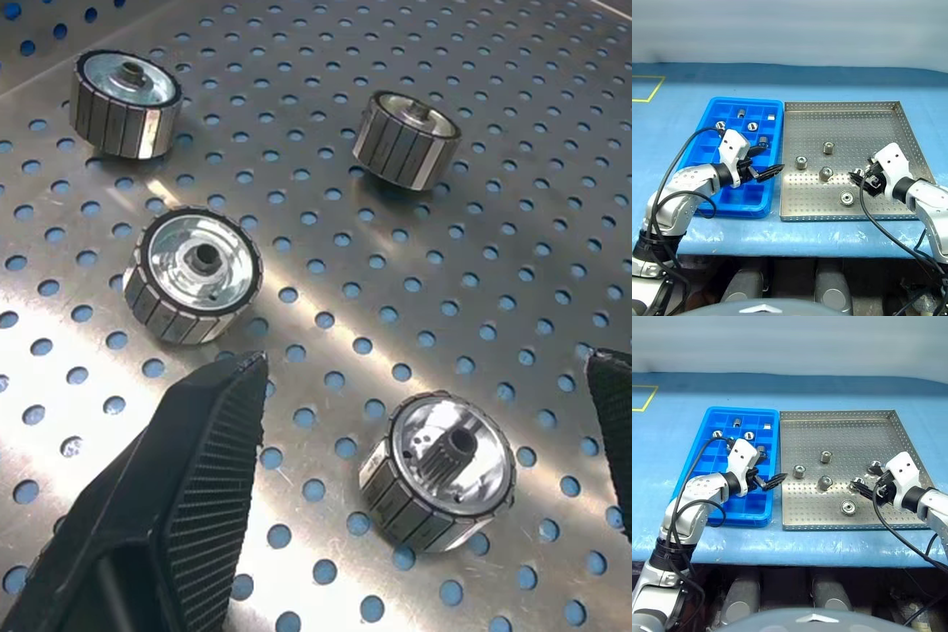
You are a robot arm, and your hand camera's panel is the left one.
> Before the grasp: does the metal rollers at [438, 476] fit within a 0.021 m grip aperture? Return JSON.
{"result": false}
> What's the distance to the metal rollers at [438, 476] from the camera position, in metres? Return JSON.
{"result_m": 0.145}
